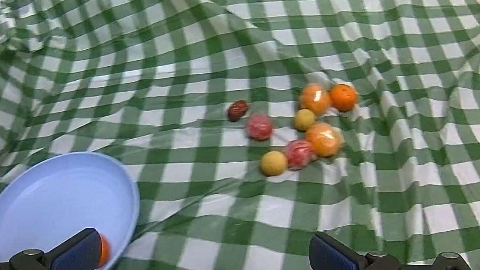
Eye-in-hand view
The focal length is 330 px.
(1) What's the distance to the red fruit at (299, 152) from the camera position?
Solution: 33.2 centimeters
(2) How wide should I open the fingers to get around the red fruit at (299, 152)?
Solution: 2.9 centimeters
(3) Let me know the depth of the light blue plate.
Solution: 35.7 centimeters
